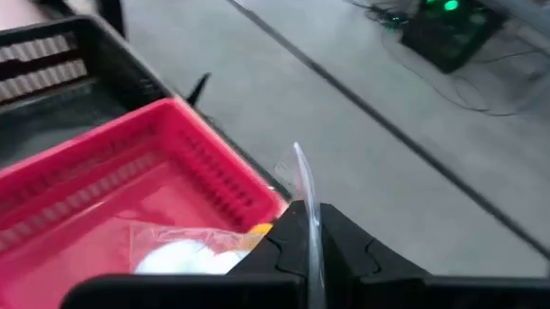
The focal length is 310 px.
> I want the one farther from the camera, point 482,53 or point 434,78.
Point 482,53.
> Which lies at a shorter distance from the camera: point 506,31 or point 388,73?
Point 388,73.
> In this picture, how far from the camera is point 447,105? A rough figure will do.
2.1 meters.
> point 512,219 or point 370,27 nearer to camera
Point 512,219.
